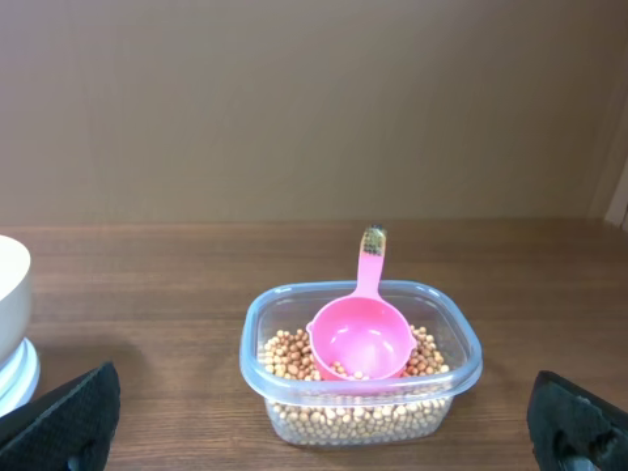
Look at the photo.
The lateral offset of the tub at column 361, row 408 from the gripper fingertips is 0.02 metres to the right.
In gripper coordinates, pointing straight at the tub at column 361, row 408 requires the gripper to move down.
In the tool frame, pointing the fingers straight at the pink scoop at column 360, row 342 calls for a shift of 0.03 metres to the right and 0.14 metres down.
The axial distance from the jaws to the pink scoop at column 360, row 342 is 0.20 metres.
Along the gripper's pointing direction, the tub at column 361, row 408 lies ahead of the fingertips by 0.13 metres.
